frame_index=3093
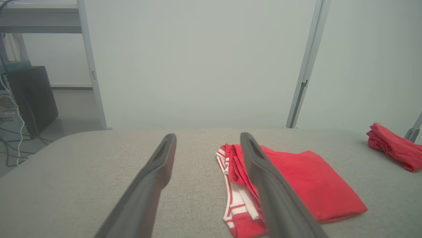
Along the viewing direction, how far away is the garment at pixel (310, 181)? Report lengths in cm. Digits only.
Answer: 26.4
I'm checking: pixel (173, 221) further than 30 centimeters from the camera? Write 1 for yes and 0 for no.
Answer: 0
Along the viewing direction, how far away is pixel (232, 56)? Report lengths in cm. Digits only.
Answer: 74.5
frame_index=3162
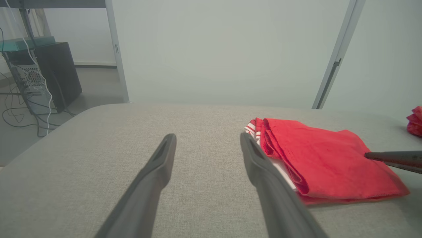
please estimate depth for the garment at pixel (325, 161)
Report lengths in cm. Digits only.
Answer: 24.0
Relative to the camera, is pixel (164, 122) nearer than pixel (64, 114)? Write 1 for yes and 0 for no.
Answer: 1
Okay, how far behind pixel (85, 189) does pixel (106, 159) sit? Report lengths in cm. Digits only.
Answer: 5.0
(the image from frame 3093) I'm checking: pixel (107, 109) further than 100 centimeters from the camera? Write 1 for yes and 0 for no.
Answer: 0
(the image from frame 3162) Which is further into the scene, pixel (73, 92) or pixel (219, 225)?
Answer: pixel (73, 92)
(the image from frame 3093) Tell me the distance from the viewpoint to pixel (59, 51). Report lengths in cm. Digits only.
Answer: 228.9
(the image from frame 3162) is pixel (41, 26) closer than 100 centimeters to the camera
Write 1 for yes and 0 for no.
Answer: 0
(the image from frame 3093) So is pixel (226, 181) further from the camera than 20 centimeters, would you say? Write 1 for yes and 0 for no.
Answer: 1
